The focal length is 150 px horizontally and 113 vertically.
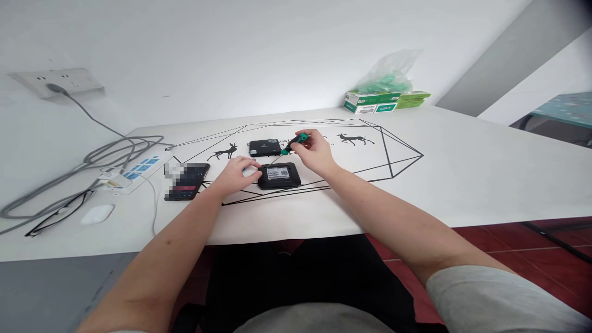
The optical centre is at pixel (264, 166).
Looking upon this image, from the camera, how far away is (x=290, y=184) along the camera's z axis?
36.9 centimetres

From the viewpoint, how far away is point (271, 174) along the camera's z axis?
1.287ft

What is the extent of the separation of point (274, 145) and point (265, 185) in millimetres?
216

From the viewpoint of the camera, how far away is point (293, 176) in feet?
1.248

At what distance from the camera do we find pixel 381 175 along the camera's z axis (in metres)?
0.379

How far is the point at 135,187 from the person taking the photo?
42.1cm

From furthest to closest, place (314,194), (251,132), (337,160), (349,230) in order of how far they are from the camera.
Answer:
(251,132) > (337,160) > (314,194) > (349,230)

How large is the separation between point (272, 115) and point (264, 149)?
1.402ft

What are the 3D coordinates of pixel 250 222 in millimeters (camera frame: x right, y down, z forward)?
(-29, 158, 308)

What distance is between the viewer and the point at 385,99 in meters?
0.666

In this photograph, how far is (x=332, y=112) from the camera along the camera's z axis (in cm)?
74.7

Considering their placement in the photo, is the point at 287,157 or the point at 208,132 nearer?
the point at 287,157

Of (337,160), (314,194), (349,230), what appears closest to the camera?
(349,230)

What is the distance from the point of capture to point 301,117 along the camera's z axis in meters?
0.724

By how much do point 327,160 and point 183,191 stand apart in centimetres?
37.1

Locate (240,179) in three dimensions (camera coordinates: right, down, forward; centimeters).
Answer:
(-5.5, 4.1, 33.0)

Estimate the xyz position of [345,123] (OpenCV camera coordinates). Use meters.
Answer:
(0.358, -0.242, 0.639)

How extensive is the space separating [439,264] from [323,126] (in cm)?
59.8

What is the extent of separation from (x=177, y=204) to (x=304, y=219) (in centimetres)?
30.7

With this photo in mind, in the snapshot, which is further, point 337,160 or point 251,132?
point 251,132

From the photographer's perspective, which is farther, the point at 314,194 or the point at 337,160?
the point at 337,160

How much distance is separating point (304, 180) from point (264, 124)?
0.450 metres

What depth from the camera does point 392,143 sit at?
49.5 cm
